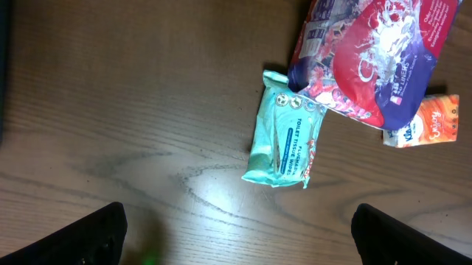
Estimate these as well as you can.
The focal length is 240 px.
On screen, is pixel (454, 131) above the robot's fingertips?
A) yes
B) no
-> A
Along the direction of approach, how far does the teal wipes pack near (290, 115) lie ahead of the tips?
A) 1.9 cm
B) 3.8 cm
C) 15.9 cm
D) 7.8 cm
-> C
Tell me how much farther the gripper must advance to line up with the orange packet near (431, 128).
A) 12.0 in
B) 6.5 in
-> B
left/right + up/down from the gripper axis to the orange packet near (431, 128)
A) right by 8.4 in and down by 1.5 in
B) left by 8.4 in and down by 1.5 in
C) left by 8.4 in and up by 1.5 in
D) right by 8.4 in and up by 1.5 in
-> A
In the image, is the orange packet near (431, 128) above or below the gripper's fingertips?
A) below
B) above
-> B
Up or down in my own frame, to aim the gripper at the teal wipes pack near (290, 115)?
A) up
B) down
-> B
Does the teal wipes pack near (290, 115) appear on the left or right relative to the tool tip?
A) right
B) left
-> A
